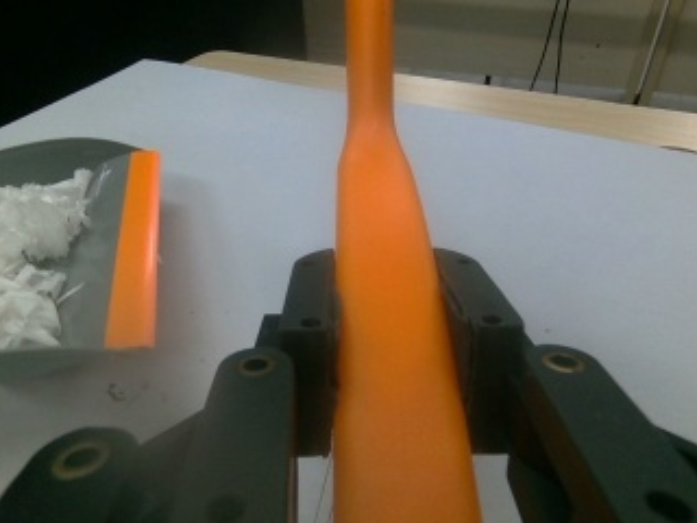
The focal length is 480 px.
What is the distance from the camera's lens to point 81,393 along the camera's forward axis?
20.9cm

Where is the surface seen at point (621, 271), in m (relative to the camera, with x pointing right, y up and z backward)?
(0.133, -0.005, -0.231)

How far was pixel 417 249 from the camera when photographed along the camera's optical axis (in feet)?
0.348

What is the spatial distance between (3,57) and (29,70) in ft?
0.133

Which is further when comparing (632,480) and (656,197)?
(656,197)

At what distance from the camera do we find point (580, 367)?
0.069 metres

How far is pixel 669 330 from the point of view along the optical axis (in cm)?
20.3

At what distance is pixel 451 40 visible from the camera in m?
1.370

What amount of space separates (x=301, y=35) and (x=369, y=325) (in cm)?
136.2

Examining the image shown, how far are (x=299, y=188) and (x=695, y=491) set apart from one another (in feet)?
0.934

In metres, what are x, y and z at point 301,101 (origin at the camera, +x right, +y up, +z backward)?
(-0.042, 0.142, -0.418)

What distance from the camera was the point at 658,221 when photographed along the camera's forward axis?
0.254 meters

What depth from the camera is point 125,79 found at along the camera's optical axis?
1.676ft

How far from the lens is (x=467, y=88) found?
17.78 inches

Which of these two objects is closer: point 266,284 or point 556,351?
point 556,351

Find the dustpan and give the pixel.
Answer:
(103, 295)

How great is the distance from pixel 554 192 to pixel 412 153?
98mm

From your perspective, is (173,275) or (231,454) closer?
(231,454)
